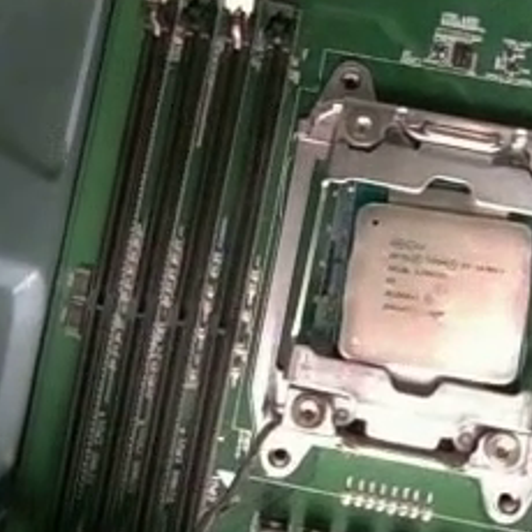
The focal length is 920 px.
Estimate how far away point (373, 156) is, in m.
0.22
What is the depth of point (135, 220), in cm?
22.8
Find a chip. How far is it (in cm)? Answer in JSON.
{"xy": [438, 292], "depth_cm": 21.5}
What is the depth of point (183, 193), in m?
0.23
